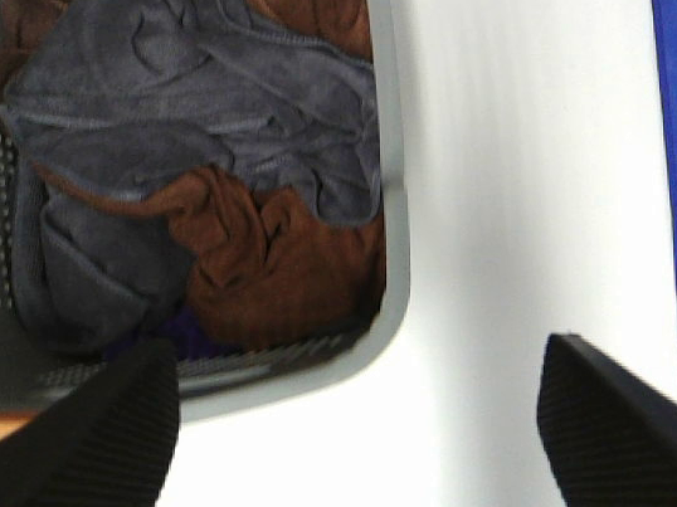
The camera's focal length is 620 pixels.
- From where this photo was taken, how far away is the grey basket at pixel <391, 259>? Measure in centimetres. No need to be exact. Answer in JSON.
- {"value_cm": 25}
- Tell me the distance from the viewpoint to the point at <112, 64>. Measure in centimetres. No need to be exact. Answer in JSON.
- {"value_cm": 40}
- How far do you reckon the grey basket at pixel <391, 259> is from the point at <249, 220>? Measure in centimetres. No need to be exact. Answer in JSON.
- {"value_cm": 18}
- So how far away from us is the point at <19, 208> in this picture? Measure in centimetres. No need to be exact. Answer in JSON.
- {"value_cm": 40}
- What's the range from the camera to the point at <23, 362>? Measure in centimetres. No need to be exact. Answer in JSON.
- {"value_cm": 37}
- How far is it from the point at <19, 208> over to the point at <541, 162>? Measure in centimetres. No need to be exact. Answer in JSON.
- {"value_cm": 35}
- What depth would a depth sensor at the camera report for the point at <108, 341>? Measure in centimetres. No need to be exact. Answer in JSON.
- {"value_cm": 40}
